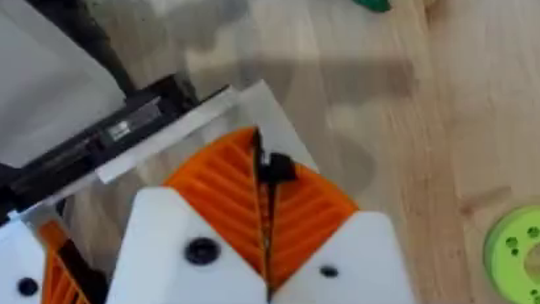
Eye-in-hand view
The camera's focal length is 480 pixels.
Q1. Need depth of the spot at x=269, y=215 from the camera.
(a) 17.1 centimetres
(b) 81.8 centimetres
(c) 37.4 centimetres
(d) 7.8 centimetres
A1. a

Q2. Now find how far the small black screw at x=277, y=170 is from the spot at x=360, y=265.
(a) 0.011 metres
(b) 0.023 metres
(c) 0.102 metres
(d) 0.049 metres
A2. d

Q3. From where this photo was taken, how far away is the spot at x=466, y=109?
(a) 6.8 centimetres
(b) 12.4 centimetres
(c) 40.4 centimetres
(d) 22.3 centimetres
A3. c

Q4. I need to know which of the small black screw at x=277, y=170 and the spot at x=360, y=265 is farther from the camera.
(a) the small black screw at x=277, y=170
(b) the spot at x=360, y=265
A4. a

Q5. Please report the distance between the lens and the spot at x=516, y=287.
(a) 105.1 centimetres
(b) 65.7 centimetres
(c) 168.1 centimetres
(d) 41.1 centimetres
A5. d

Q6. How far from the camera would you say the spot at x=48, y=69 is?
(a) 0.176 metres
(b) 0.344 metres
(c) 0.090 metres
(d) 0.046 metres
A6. a

